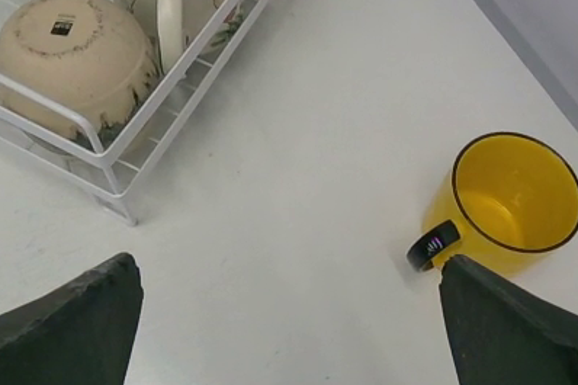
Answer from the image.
Prompt: Sideways bump of the yellow cup with the gripper: leading edge is left or right, camera view?
Response: right

Prompt: To back off from the yellow cup, should the gripper head left or right in the camera's view?
Response: left

